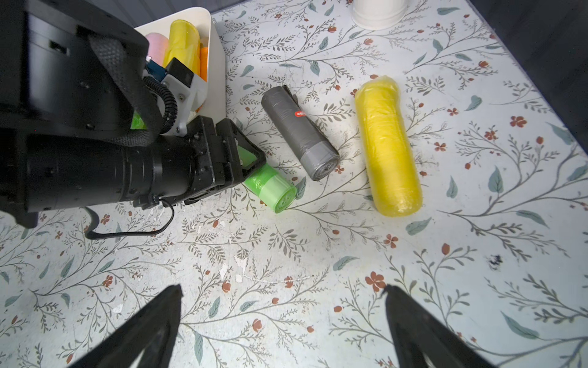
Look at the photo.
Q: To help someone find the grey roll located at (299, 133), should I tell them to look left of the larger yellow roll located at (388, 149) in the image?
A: yes
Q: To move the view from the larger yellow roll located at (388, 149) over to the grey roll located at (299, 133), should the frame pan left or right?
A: left
